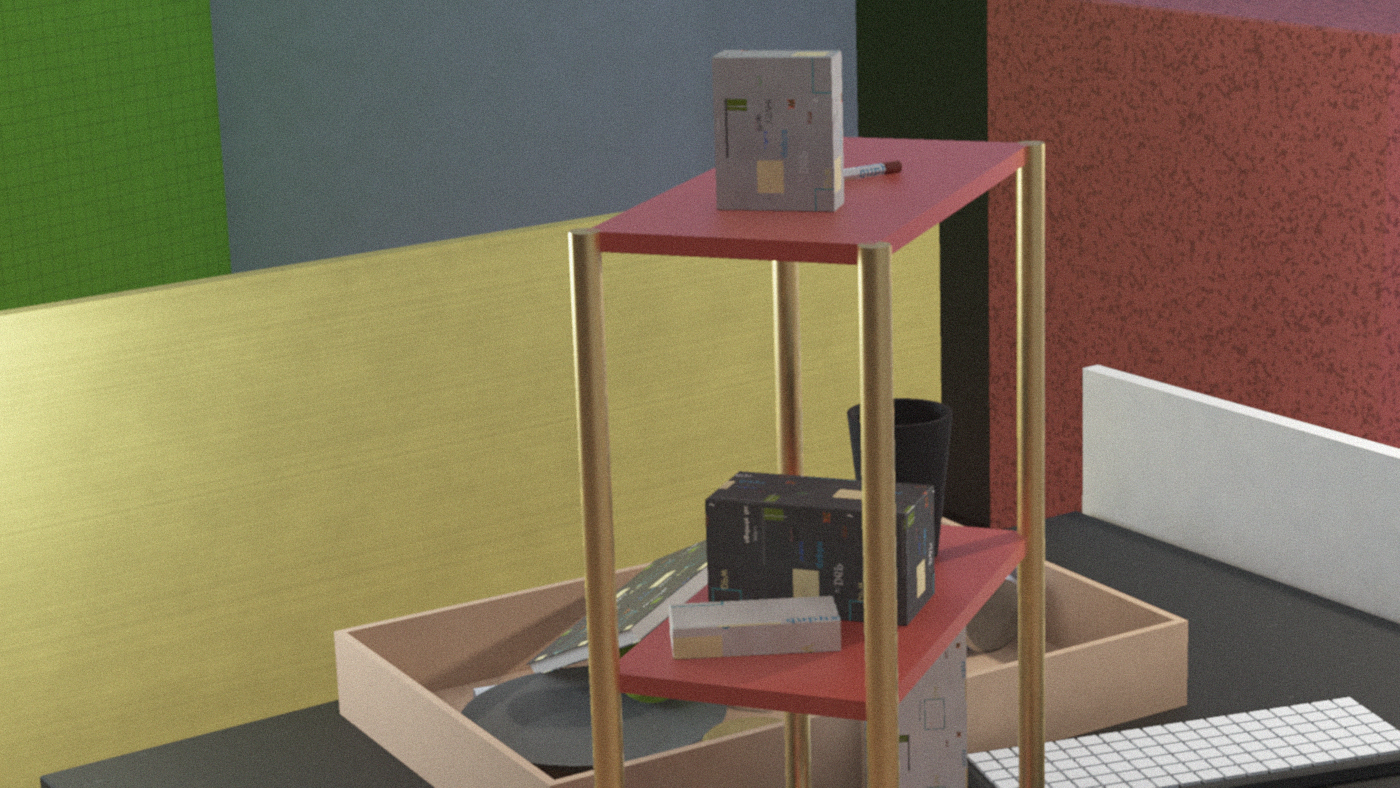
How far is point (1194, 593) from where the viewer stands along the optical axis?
8.303 ft

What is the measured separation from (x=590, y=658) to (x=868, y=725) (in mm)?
174

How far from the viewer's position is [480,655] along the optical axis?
2.358 meters

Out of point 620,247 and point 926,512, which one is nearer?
point 620,247

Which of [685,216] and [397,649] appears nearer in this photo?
[685,216]

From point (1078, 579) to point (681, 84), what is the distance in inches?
128.25

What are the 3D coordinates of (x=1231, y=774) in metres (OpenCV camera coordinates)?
(0.411, 0.294, 2.077)

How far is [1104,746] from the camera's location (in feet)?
7.016

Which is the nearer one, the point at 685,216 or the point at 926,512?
the point at 685,216

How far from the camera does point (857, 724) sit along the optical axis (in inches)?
82.17

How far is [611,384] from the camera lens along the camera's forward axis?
2.721 meters

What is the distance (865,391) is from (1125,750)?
75.0 centimetres

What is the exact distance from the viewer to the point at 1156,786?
206.5 centimetres

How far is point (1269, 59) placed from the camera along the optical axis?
3.405 meters

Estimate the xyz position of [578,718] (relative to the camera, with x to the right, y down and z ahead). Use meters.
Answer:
(-0.102, 0.273, 2.260)

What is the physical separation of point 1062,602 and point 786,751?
1.702 ft

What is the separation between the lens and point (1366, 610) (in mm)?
2494
